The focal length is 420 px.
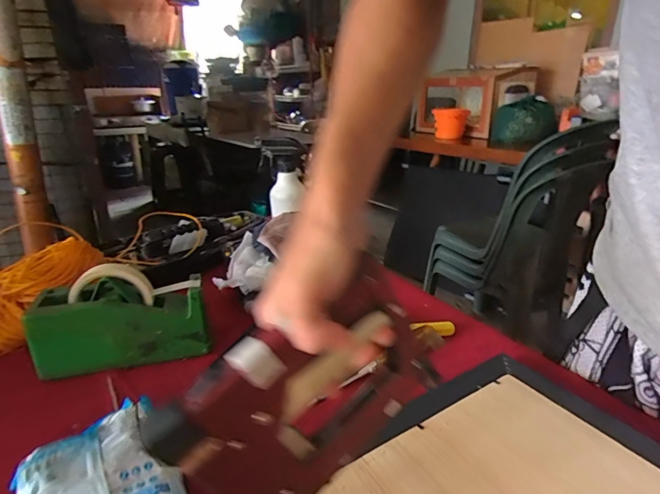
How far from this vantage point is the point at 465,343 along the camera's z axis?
21.62 inches

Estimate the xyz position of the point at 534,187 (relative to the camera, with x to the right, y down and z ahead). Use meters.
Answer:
(0.639, -0.185, 1.299)

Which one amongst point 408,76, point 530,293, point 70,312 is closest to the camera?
point 408,76

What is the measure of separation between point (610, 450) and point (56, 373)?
0.590m

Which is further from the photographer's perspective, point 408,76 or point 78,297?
point 78,297

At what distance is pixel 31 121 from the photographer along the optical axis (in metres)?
1.643

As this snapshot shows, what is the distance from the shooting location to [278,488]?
0.866ft

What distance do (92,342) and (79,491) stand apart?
0.223 metres

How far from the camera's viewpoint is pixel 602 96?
2.078 metres

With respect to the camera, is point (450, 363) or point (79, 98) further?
point (79, 98)

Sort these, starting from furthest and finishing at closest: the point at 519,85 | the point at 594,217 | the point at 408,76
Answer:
the point at 519,85 → the point at 594,217 → the point at 408,76

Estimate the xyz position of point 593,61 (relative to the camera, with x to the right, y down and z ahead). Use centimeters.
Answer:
(128.8, -90.9, 203.6)

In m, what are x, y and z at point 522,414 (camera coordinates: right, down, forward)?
(0.191, 0.167, 0.413)

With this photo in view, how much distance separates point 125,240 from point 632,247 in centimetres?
80.7

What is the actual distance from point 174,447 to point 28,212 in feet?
6.078

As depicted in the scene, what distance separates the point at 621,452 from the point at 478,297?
1.779 meters

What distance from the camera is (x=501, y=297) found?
1.561 meters

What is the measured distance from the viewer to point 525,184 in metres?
1.294

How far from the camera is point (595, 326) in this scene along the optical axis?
0.454 metres

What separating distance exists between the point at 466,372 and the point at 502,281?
3.758 feet

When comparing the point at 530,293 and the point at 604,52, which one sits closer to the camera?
the point at 530,293

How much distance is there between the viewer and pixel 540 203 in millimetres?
1342

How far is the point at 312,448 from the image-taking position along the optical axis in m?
0.272
